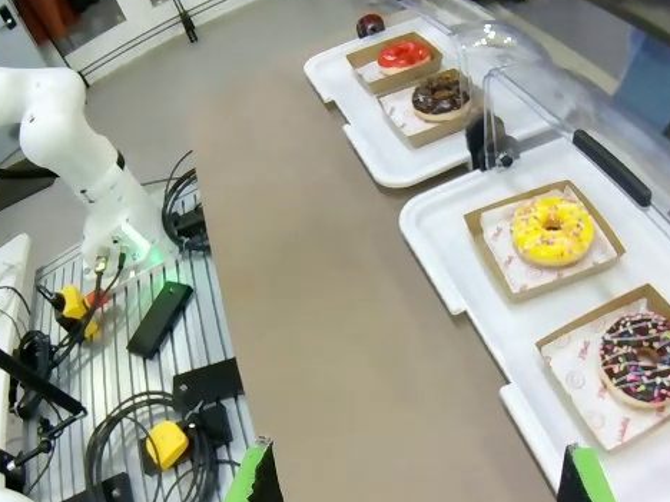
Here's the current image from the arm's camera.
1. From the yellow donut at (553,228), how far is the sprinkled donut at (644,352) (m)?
0.189 meters
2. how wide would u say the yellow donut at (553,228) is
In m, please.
0.092 meters
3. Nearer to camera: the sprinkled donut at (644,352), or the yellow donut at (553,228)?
the sprinkled donut
